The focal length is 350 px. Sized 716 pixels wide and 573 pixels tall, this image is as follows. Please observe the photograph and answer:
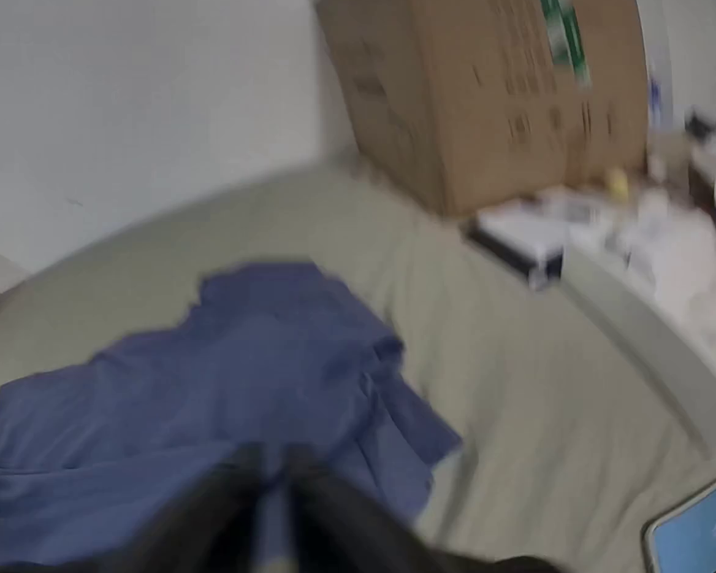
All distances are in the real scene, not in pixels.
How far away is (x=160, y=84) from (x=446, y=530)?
3.717 feet

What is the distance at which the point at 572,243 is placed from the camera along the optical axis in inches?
14.05

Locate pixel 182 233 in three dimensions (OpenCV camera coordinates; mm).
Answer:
(-421, -135, 769)

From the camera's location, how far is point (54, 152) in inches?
29.72

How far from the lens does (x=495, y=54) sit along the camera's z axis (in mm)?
419

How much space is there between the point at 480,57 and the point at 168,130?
86.7cm

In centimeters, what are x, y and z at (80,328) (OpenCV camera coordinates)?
(-50.8, 7.6, 49.9)

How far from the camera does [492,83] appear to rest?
0.44m

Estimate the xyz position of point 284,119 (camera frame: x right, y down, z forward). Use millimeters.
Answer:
(-196, -499, 954)

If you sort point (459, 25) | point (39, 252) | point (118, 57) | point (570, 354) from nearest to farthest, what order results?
1. point (570, 354)
2. point (459, 25)
3. point (118, 57)
4. point (39, 252)

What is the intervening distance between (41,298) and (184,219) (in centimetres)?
48.6

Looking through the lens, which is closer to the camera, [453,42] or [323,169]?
[453,42]

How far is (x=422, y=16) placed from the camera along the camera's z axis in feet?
1.24

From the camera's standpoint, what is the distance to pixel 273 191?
0.86 m

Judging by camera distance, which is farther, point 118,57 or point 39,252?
point 39,252

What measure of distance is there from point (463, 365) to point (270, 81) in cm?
92.9

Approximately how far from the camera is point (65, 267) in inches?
32.94

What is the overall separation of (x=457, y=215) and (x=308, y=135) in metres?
0.64

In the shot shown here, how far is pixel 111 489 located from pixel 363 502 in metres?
0.31

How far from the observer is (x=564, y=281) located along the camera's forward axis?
1.263ft

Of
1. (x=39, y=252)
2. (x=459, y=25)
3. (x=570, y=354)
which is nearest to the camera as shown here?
(x=570, y=354)

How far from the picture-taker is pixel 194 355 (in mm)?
382

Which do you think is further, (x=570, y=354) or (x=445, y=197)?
(x=445, y=197)
